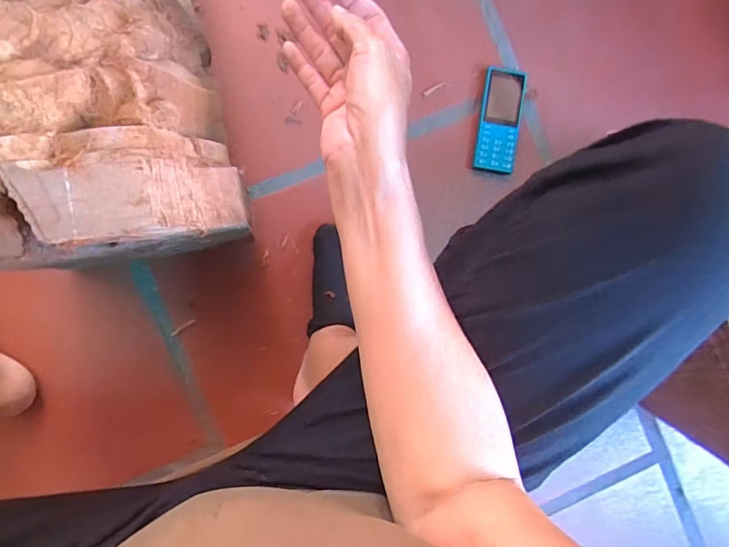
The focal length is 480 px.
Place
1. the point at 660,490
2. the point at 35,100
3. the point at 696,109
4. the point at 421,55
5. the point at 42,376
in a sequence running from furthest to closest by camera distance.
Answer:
the point at 696,109 → the point at 660,490 → the point at 421,55 → the point at 42,376 → the point at 35,100

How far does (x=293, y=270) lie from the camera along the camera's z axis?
1.906ft

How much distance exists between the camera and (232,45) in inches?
22.26

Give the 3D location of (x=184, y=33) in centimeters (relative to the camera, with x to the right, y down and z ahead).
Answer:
(-13.9, -18.5, 36.1)

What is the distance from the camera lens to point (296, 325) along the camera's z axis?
22.63 inches

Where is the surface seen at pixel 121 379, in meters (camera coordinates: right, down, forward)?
(-0.293, 0.128, 0.560)

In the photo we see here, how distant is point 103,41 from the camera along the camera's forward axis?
0.30 meters

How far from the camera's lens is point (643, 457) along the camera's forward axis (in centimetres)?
66.4

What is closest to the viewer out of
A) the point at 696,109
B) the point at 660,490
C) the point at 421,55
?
the point at 421,55

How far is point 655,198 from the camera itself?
0.832 feet

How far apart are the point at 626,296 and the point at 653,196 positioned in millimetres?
53

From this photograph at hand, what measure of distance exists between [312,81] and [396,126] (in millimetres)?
104

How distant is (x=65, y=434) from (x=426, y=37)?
25.63 inches

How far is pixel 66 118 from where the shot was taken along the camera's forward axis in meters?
0.28

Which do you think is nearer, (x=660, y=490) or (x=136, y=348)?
(x=136, y=348)

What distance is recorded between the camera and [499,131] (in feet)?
2.01

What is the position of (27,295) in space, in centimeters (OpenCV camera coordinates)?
(-38.5, 2.5, 52.3)

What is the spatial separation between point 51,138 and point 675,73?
97.4cm

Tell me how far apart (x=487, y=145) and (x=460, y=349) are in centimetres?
38.6

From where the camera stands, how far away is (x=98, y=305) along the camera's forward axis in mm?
547

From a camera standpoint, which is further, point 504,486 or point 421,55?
point 421,55

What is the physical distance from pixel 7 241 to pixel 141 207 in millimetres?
100

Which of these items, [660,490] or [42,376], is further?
[660,490]
